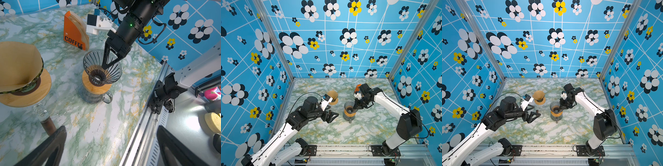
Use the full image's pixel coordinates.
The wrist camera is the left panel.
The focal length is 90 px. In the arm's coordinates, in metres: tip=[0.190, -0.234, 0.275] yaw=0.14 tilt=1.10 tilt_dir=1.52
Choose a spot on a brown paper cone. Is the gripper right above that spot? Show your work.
Brown paper cone: at (5, 61)
Spot straight below the gripper: (81, 140)
Offset right in the image ≈ -0.177 m
Offset up in the image ≈ 0.112 m
Image right, in the arm's axes = (cos(yaw), sin(yaw)) = (cos(0.14), sin(0.14)) = (0.990, 0.140)
Image up, in the arm's axes = (-sin(yaw), cos(yaw)) = (-0.140, 0.990)
Move = offset right × image right + offset up × image up = -0.177 × (0.990, 0.140) + 0.112 × (-0.140, 0.990) = (-0.191, 0.086) m
New position = tip + move = (0.190, -0.234) + (-0.191, 0.086) = (-0.001, -0.148) m
Distance to move = √((-0.191)² + 0.086²) = 0.209 m
Lined up (within 0.02 m)? 0.209 ≥ 0.02, so no
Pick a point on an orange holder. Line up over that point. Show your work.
Orange holder: at (71, 33)
Spot straight below the gripper: (81, 140)
Offset right in the image ≈ -0.114 m
Offset up in the image ≈ 0.377 m
Image right, in the arm's axes = (cos(yaw), sin(yaw)) = (cos(0.14), sin(0.14)) = (0.990, 0.140)
Image up, in the arm's axes = (-sin(yaw), cos(yaw)) = (-0.140, 0.990)
Move = offset right × image right + offset up × image up = -0.114 × (0.990, 0.140) + 0.377 × (-0.140, 0.990) = (-0.166, 0.357) m
New position = tip + move = (0.190, -0.234) + (-0.166, 0.357) = (0.024, 0.123) m
Distance to move = √((-0.166)² + 0.357²) = 0.394 m
Lined up already (within 0.02 m)? 0.394 ≥ 0.02, so no
